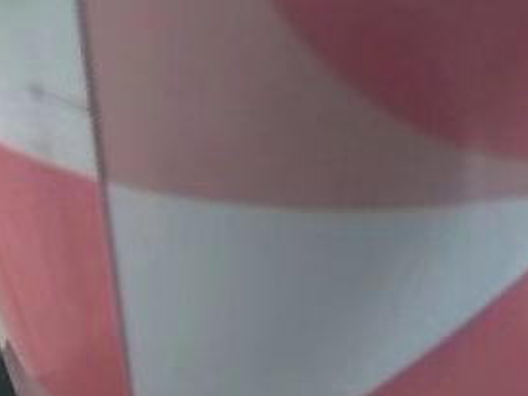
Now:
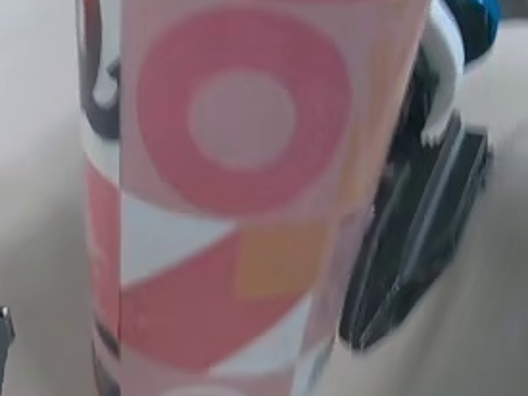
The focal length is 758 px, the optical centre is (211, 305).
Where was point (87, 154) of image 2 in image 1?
moved
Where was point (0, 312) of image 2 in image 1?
moved
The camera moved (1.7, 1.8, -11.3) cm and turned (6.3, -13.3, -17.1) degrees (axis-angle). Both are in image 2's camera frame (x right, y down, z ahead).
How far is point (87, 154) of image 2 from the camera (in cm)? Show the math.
In image 1: it moved, so can't triangulate
Depth ≈ 14.7 cm
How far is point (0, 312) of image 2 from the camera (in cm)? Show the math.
In image 1: it moved, so can't triangulate
Depth ≈ 10.0 cm
